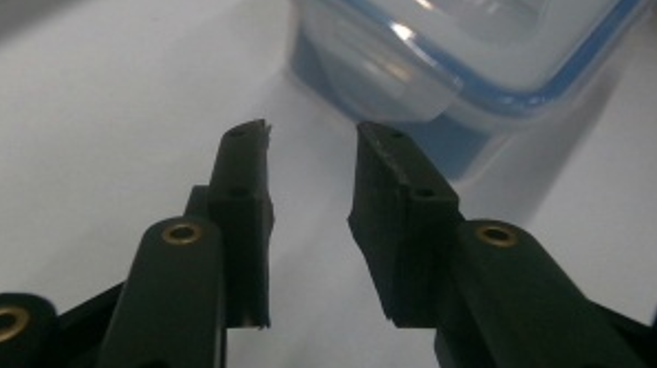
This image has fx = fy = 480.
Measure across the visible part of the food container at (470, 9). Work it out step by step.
True size ≈ 10.0 cm
Opposite edges: (294, 44), (618, 44)
Apparent size = 618 - 294 = 324 px
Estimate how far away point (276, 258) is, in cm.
14.2
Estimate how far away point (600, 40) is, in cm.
13.6
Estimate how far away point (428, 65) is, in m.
0.126
